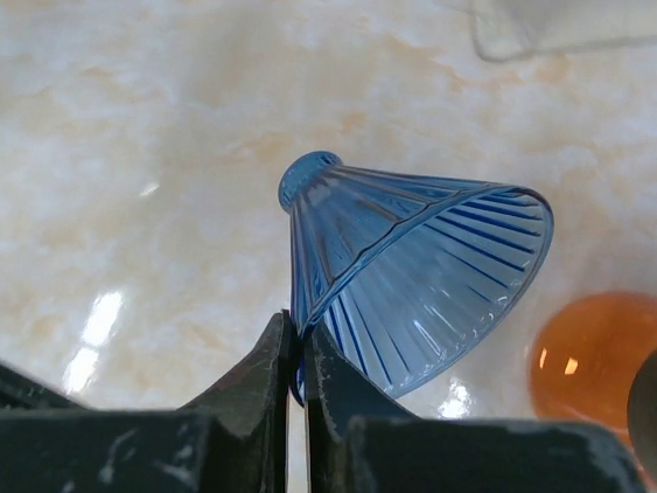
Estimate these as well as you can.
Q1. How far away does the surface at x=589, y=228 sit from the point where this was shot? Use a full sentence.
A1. The surface at x=589, y=228 is at a depth of 244 millimeters.

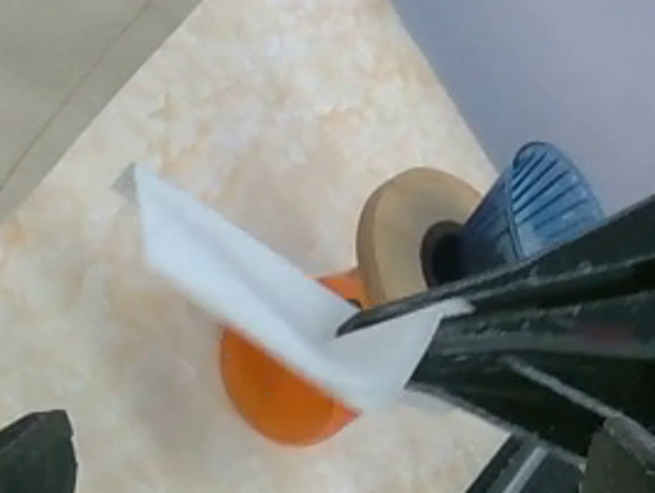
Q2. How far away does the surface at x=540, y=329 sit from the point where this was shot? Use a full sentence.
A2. The surface at x=540, y=329 is at a depth of 213 millimeters.

